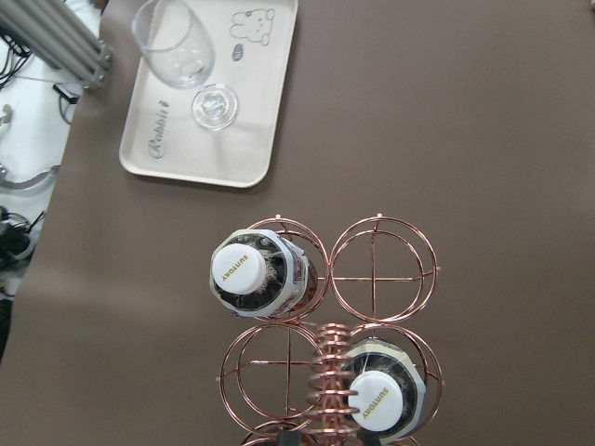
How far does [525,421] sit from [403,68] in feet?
1.634

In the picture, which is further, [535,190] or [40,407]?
[40,407]

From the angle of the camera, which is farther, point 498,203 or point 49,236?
point 49,236

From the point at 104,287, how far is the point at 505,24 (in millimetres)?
687

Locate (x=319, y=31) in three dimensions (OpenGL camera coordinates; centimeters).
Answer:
(3.2, 29.1, -64.7)

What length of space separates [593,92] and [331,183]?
37.4 cm

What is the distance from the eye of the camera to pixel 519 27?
606mm

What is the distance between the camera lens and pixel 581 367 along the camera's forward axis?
53.4 cm

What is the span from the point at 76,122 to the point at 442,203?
0.560 metres

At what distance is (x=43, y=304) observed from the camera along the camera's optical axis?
63.6cm

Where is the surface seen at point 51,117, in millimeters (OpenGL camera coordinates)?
(-482, 212, -845)

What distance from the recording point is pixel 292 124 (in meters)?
0.633

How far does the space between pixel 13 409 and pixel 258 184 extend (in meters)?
0.477

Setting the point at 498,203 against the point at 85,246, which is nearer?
the point at 498,203

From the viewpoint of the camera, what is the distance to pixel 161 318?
612 millimetres

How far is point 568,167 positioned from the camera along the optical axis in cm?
57.3

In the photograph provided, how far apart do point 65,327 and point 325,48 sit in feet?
1.834

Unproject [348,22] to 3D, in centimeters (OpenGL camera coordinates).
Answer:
(7.4, 29.9, -63.6)

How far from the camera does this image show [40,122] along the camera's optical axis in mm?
848

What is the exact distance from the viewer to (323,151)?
61.9cm

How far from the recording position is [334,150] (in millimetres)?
621
